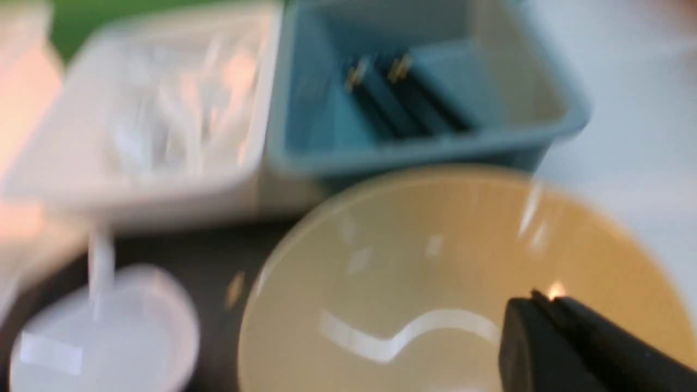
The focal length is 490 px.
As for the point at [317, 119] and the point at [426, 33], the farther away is the point at [426, 33].
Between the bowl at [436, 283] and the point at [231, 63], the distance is 31 centimeters.
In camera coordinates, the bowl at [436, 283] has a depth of 34 centimeters.
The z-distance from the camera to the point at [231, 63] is 50 centimeters.
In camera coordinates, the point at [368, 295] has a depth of 33 centimeters.
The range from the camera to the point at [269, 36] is 49 centimeters.
